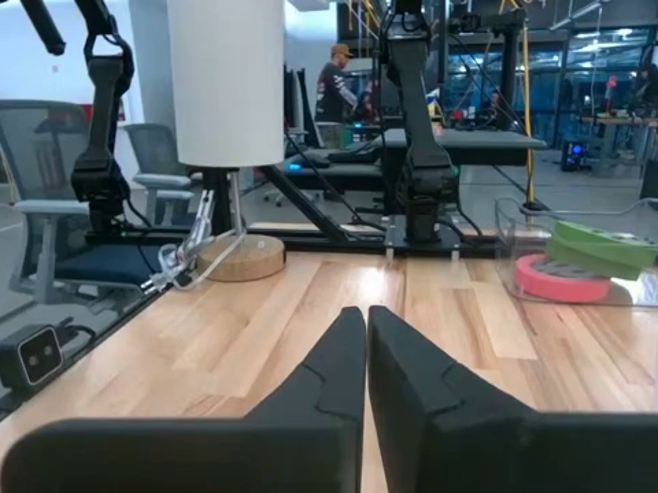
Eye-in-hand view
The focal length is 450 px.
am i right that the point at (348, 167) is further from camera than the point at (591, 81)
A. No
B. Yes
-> A
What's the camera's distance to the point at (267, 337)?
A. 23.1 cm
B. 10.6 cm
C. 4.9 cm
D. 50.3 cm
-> D
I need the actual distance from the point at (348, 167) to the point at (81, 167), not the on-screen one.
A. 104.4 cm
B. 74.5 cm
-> B
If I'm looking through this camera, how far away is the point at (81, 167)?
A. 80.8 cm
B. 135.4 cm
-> A
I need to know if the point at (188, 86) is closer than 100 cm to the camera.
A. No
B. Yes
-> B
